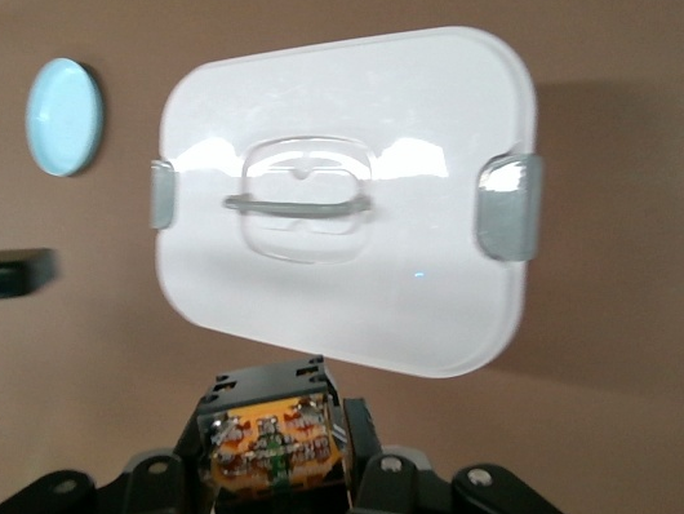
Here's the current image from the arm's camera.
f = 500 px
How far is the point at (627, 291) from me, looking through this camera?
About 421 mm.
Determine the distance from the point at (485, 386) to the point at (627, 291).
About 150 mm.
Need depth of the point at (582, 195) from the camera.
About 433 mm.
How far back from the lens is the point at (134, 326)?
About 728 mm.
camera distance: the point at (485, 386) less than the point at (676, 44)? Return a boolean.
False
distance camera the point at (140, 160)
About 705 mm.
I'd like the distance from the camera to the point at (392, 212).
About 353 mm.
